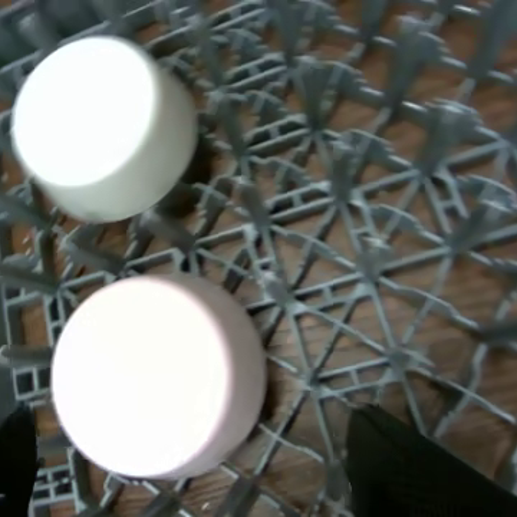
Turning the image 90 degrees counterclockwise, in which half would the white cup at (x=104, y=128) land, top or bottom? bottom
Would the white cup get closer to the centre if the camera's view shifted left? yes
